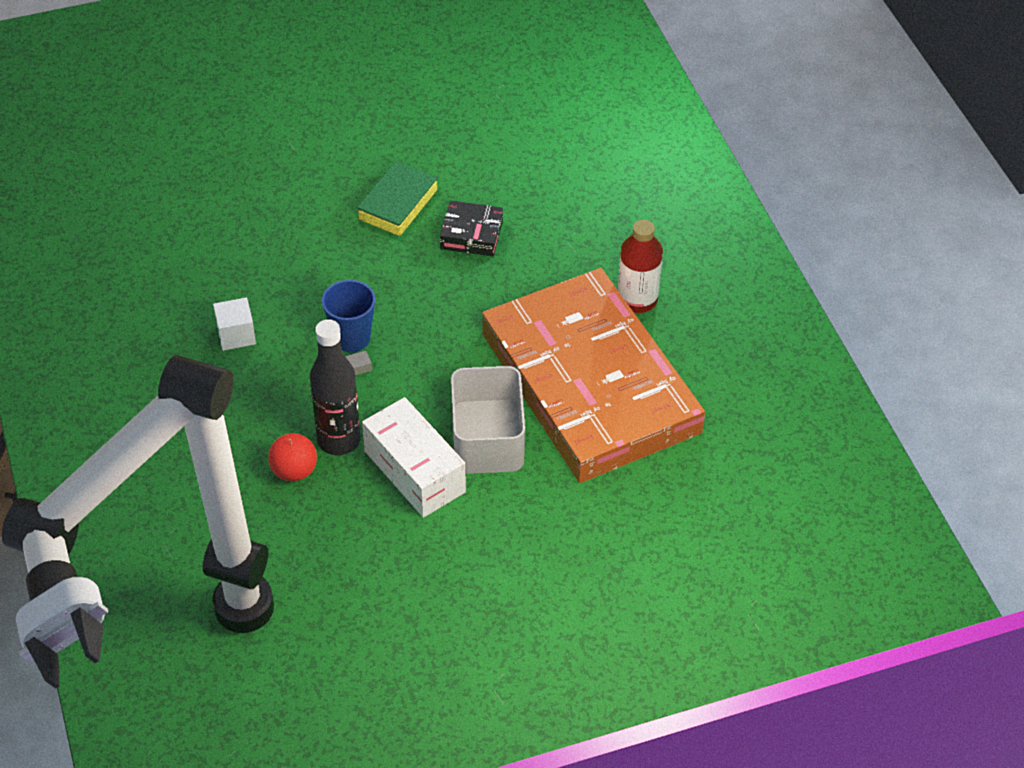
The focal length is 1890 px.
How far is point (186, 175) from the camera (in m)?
2.924
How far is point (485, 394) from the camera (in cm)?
263.4
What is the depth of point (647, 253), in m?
2.668
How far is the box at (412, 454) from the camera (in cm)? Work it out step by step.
True span ≈ 15.2 cm
Edge pixels: (377, 414), (452, 499)
Apparent span = √((452 - 377)² + (499 - 414)²) = 113 px
Distance = focal length · true span / apparent span = 1890 · 15.2 / 113 = 254.2 cm
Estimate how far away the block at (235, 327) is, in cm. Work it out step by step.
True span ≈ 6.5 cm
Edge pixels: (230, 301), (239, 346)
Apparent span = √((239 - 230)² + (346 - 301)²) = 46 px
Distance = focal length · true span / apparent span = 1890 · 6.5 / 46 = 267.1 cm
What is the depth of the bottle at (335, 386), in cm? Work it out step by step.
True span ≈ 5.8 cm
Edge pixels: (311, 389), (355, 385)
Apparent span = √((355 - 311)² + (389 - 385)²) = 44 px
Distance = focal length · true span / apparent span = 1890 · 5.8 / 44 = 249.1 cm
